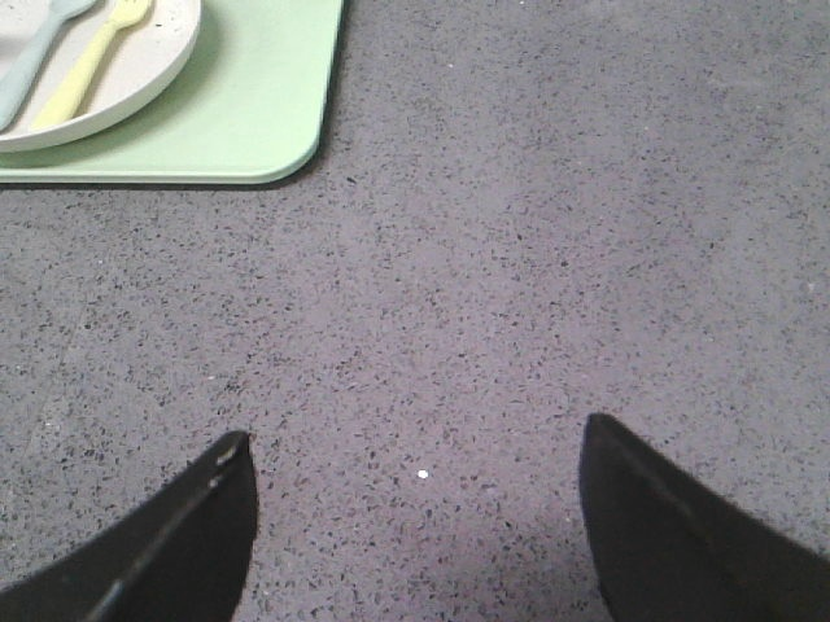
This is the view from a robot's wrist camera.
1. After a quarter turn to the left, which edge would the plate at (148, 55) be closer to, the top or bottom?
A) bottom
B) top
A)
2. Which way should the camera pan to push the plate at (148, 55) further from the centre of the view, left or right?
A) left
B) right
B)
